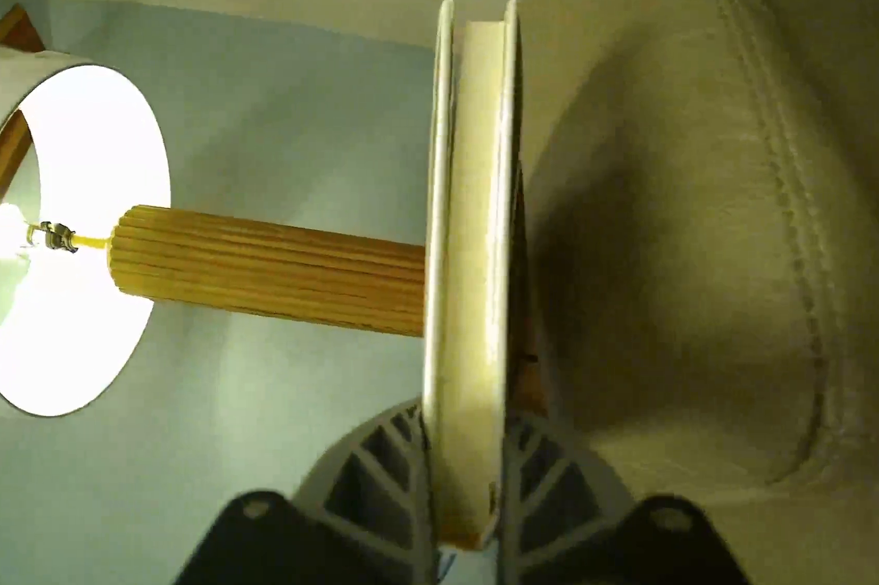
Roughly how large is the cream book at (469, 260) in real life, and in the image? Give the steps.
Actual span: about 12.5 cm
Opposite edges: (459, 546), (479, 21)
Span in the image = sqrt((479 - 459)^2 + (546 - 21)^2) = 525 px
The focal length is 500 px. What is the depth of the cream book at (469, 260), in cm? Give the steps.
Depth = focal length * actual span / span in the image = 500 * 12.5 / 525 = 11.9 cm
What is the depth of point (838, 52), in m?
0.169
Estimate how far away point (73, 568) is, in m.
0.732
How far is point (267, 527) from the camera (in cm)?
7.4
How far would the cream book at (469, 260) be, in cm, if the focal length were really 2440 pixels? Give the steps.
Depth = focal length * actual span / span in the image = 2440 * 12.5 / 525 = 58.1 cm
